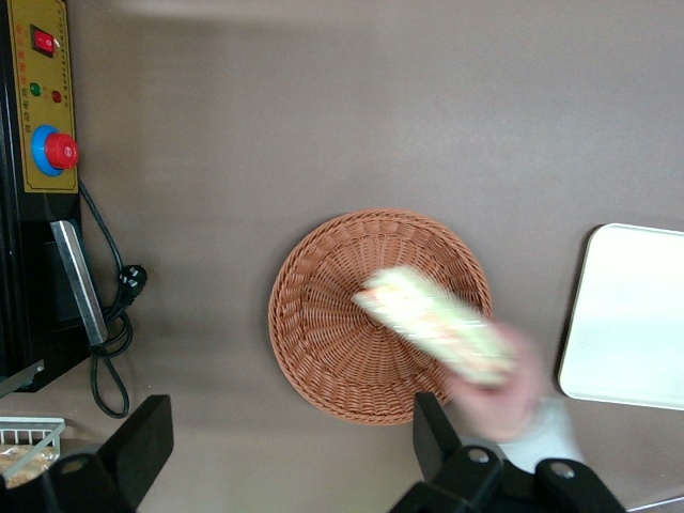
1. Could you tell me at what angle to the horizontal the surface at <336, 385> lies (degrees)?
48
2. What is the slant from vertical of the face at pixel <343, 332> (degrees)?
87
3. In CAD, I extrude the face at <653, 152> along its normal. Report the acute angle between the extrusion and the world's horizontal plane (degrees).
90
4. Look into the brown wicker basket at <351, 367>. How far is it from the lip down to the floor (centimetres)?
4.7
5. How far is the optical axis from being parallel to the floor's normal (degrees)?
8
